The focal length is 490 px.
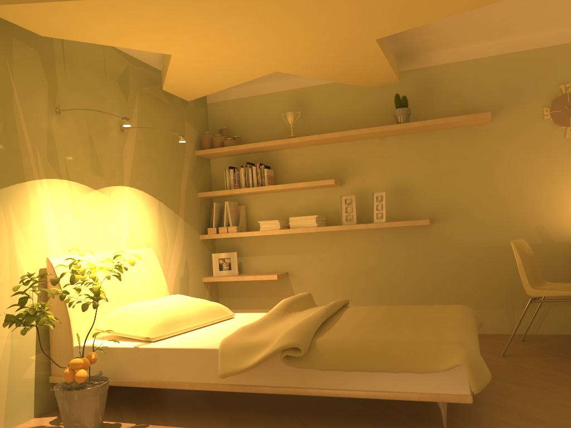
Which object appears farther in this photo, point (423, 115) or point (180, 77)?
point (423, 115)

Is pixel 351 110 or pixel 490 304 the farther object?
pixel 351 110

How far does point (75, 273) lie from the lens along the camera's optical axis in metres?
2.56

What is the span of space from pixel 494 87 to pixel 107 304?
3427 millimetres

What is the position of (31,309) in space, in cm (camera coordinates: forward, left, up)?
(220, 113, -42)

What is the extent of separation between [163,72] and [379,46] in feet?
5.38

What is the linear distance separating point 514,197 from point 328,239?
1.61m

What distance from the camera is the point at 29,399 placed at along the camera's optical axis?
274 centimetres

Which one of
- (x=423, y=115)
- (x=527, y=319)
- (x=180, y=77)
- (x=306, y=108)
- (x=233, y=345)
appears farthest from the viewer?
(x=306, y=108)

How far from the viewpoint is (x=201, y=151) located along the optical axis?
4.67 metres

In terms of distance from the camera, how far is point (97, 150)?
3.42 metres

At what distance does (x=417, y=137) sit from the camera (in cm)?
430

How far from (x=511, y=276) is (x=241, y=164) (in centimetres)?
262

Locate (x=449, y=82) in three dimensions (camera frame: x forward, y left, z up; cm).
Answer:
(422, -140, 113)

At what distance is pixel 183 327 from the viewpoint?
2.93m

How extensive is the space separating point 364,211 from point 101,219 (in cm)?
224

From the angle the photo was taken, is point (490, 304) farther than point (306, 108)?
No

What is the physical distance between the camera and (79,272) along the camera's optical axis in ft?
8.53

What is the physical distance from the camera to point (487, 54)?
4122 millimetres

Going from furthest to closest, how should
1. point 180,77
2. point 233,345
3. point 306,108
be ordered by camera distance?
point 306,108 → point 180,77 → point 233,345

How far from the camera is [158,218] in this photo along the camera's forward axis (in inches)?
159

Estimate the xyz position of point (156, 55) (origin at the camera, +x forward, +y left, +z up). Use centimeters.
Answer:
(389, 101, 125)

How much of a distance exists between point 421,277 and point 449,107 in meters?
1.47
